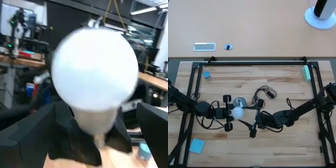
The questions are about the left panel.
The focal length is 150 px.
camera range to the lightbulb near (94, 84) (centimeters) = 8.7
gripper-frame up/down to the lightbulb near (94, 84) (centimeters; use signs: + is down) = -2.4
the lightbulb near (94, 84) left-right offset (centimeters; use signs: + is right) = -0.5
